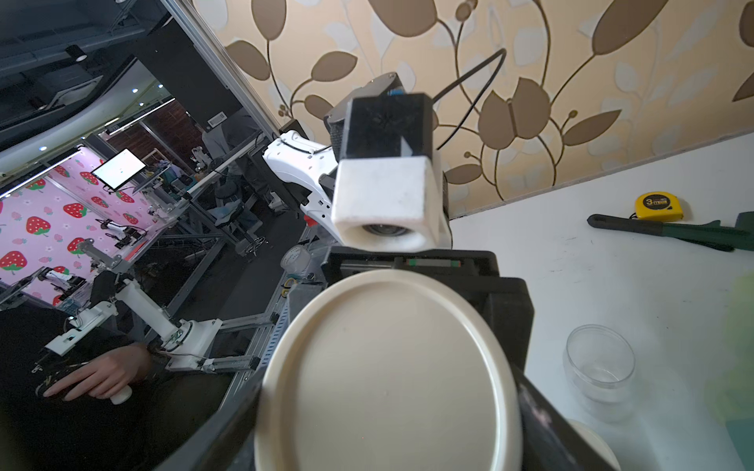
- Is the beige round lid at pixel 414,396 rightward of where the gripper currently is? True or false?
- true
